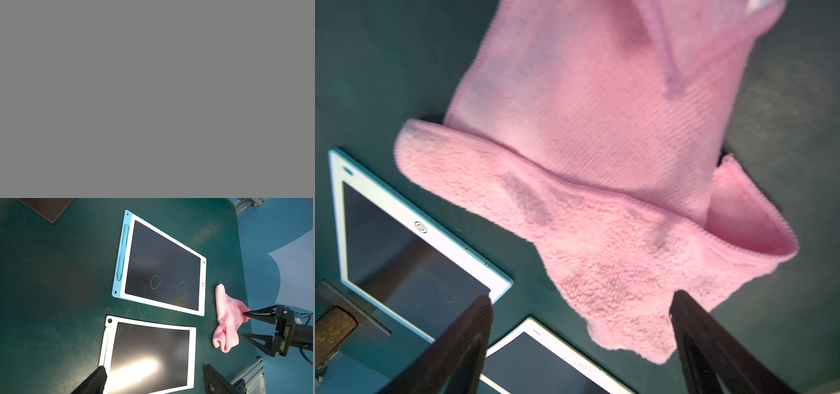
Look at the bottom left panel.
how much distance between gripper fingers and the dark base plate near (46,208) 10.7 in
